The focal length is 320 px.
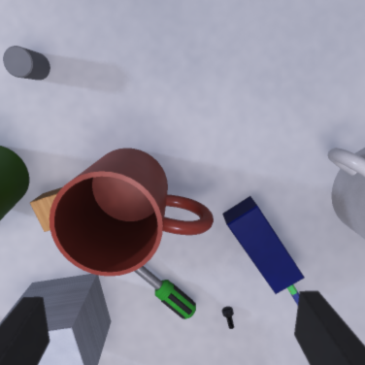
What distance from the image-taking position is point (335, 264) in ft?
1.001

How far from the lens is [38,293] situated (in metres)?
0.283

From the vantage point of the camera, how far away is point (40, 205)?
0.258 metres

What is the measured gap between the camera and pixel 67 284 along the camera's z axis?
0.952 ft

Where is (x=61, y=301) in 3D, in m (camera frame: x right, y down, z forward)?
(-0.104, 0.102, 0.265)

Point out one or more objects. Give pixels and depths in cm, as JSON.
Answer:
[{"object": "block", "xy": [262, 245], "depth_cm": 26.7}, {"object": "cylinder", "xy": [25, 63], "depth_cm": 22.6}, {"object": "bolt", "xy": [228, 316], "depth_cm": 30.5}, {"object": "screwdriver", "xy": [169, 294], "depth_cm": 29.0}, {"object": "mug", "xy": [118, 213], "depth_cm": 28.5}]

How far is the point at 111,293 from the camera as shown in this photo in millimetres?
311

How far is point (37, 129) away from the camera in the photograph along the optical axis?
0.270m

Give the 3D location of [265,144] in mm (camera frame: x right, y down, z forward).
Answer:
(72, -32, 275)

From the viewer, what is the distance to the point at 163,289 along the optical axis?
0.289 meters

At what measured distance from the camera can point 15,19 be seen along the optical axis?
9.81 inches
